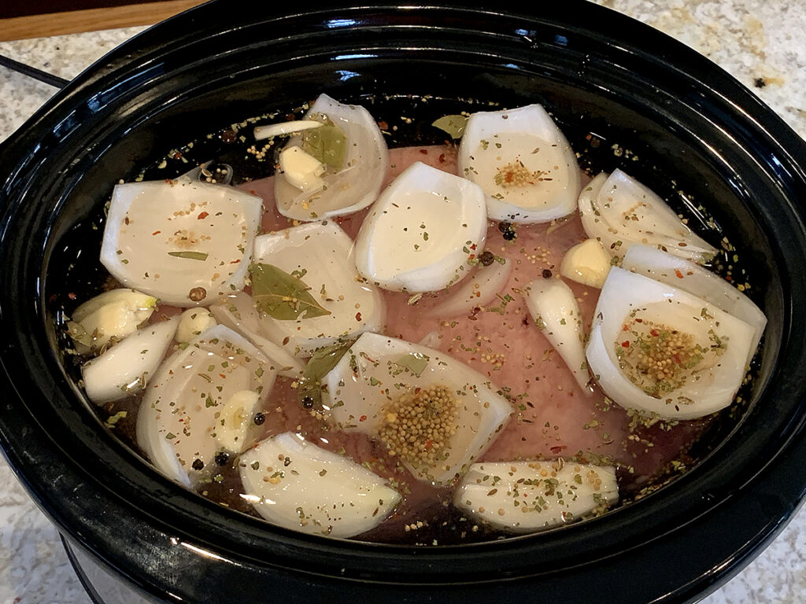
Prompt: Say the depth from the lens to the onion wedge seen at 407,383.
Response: about 0.370 m

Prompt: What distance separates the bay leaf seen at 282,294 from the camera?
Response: about 0.388 m

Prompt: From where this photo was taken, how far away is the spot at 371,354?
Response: about 0.373 m

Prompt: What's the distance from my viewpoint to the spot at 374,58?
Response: about 0.424 m

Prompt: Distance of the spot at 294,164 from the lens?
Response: about 0.414 m

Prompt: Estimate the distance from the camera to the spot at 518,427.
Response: about 0.372 m

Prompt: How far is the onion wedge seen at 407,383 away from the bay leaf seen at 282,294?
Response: about 0.060 m

